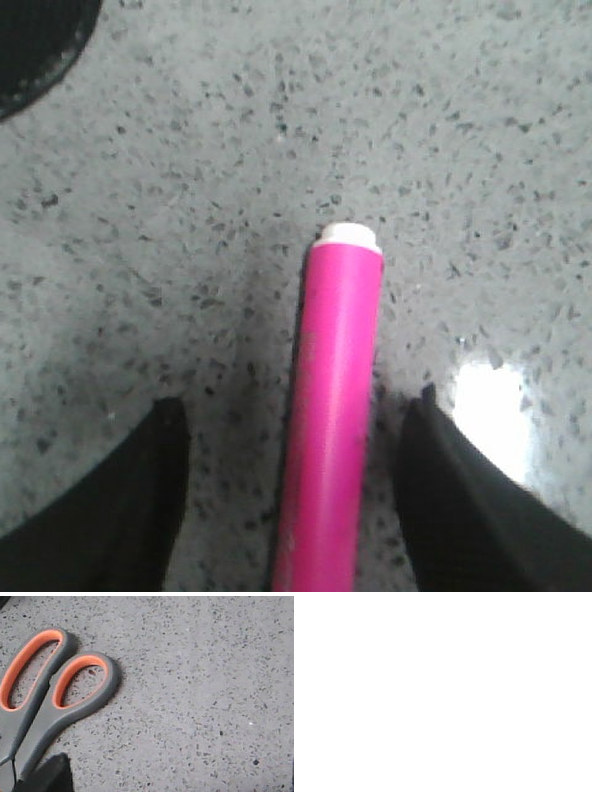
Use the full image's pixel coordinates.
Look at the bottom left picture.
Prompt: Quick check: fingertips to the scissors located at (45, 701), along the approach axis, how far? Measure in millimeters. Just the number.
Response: 149

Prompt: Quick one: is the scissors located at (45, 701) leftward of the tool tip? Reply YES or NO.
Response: YES

